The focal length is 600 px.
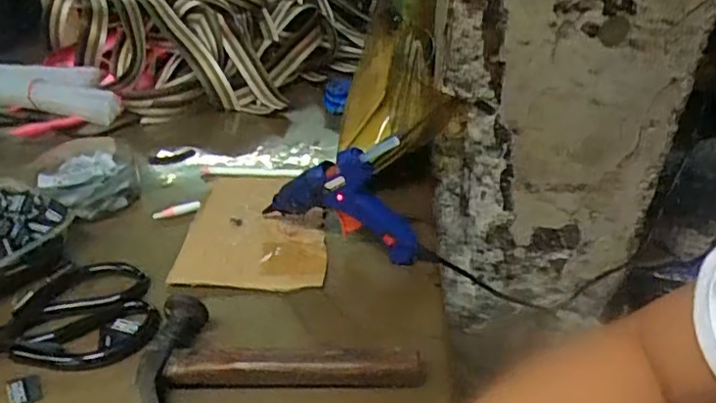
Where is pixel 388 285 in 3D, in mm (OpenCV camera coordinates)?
(26, 71, 506)

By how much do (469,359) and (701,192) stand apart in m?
0.355

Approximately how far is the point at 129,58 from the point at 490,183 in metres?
0.501

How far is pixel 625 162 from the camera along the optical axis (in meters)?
0.545

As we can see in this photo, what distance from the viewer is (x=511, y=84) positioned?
0.509 m

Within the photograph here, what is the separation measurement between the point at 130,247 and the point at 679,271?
65.2 centimetres

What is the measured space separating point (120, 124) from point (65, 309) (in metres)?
0.350

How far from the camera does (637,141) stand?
0.533m

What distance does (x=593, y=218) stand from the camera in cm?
58.4

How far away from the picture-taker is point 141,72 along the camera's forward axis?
0.779 metres

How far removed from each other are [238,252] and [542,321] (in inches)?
13.80

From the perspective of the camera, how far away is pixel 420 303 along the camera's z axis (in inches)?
19.02

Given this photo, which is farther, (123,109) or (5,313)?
(123,109)

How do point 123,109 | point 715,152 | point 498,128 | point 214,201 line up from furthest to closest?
point 715,152 > point 123,109 > point 214,201 > point 498,128

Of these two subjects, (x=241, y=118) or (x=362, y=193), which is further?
(x=241, y=118)

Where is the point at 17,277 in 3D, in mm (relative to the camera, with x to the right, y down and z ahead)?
(-271, 60, 476)

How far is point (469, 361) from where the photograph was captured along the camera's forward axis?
27.53 inches

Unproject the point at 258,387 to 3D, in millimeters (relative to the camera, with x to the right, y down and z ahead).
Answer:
(-67, 127, 407)

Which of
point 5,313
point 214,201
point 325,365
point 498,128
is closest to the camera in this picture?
point 325,365

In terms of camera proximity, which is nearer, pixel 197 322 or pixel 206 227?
pixel 197 322

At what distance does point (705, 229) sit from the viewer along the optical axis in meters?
0.746

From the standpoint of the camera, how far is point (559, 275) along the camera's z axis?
2.060ft

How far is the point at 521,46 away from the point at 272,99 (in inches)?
15.07
